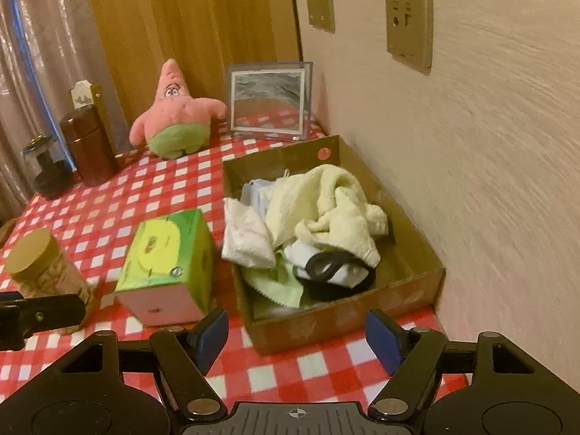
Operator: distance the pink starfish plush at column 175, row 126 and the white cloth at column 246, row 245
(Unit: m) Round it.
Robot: Approx. 0.46 metres.
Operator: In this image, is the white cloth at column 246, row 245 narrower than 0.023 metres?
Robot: No.
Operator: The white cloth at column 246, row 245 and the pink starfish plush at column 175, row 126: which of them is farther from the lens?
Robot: The pink starfish plush.
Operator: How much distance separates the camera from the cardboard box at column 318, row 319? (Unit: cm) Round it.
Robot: Approx. 33 centimetres.
